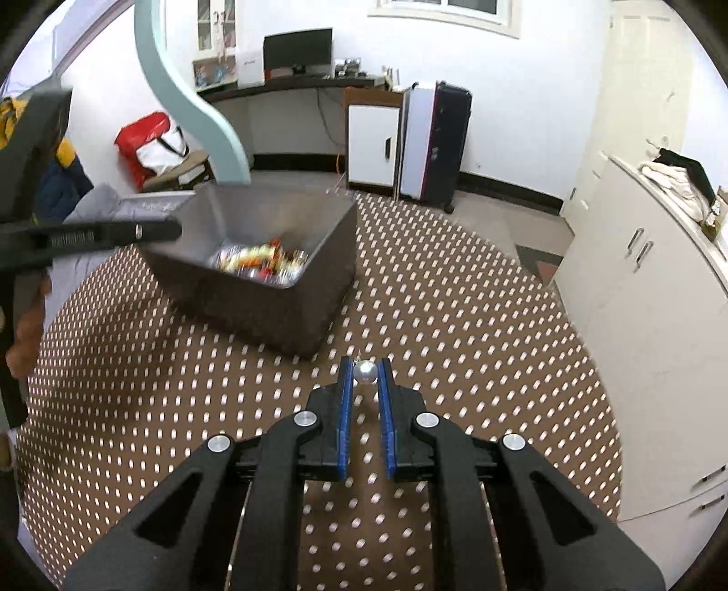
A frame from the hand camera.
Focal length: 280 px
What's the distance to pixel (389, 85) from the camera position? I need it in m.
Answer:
1.148 m
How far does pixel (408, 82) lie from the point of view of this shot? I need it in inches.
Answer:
58.3 in
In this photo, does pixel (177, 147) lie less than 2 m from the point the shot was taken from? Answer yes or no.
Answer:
yes
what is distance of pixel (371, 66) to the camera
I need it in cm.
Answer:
142.8 cm
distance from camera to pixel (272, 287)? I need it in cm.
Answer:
12.9 cm
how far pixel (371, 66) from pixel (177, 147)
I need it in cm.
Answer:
134.2 cm
